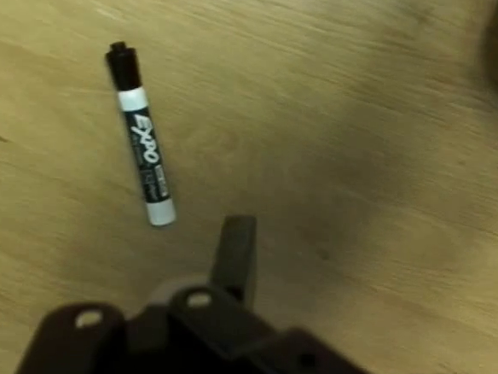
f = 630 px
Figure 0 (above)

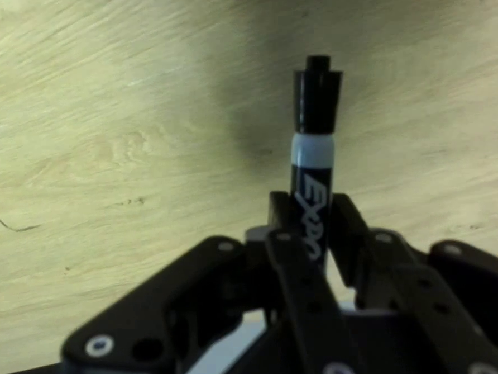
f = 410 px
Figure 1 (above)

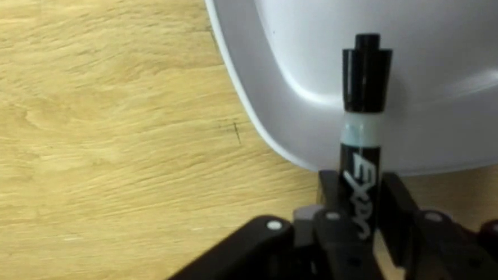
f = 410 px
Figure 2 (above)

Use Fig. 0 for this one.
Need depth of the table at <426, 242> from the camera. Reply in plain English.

Approximately 439 millimeters.

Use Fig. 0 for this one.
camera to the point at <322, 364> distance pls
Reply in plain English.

I'd say 91 millimeters.

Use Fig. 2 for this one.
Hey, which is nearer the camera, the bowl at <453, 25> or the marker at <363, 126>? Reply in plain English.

The closer one is the marker.

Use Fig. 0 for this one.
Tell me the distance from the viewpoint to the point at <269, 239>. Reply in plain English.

445 millimeters from the camera.

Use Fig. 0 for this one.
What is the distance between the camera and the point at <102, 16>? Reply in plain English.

That's 388 millimeters.

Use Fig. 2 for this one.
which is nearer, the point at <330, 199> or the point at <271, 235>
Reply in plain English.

The nearer one is the point at <271, 235>.

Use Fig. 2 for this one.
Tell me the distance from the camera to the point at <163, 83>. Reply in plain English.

The point at <163, 83> sits about 274 millimeters away.

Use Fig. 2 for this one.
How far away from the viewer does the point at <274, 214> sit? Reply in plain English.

Depth: 306 millimeters.

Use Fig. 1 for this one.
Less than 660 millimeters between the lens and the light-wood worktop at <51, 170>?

yes

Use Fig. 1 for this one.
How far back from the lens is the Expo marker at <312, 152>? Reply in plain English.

About 163 millimeters from the camera.

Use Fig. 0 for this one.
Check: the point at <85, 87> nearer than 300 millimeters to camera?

no

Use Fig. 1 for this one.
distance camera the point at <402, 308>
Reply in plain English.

It's 96 millimeters away.

